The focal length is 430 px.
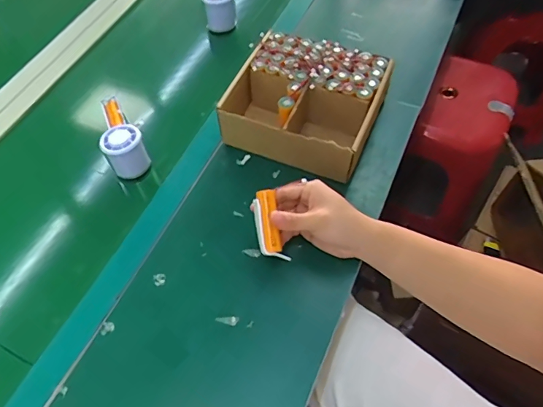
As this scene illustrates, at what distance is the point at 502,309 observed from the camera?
0.47m

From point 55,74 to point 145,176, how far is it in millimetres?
321

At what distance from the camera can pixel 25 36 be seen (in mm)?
1421

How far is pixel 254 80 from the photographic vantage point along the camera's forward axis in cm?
62.1

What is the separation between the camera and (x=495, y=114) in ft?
3.59

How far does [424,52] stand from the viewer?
3.338ft

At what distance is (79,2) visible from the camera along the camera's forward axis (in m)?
1.40

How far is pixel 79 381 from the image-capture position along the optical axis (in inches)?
17.77

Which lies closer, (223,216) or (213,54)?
(223,216)

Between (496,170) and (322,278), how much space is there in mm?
792

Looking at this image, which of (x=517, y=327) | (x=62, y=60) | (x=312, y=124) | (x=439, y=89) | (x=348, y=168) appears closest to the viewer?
(x=517, y=327)

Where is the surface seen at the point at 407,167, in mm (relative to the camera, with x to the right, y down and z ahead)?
(348, -93, 1127)

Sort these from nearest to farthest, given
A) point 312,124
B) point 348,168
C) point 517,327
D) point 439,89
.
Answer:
point 517,327 → point 348,168 → point 312,124 → point 439,89

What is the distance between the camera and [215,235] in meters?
0.55

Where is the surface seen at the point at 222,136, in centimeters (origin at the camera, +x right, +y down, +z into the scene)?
(-7.1, -9.7, 61.3)

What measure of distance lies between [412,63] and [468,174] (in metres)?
0.32

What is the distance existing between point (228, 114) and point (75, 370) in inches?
14.10

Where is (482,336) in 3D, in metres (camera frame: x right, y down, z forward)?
(0.231, 0.147, 0.489)

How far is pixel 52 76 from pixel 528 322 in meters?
0.82

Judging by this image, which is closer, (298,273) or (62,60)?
(298,273)

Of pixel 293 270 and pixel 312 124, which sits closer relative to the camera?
pixel 293 270

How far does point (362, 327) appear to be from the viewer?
2.154ft

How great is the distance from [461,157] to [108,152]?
2.838ft
